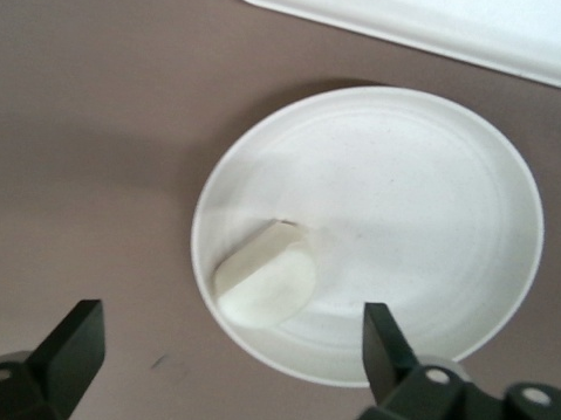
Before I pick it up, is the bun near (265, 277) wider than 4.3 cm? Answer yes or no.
Yes
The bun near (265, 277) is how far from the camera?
Approx. 10.0 in
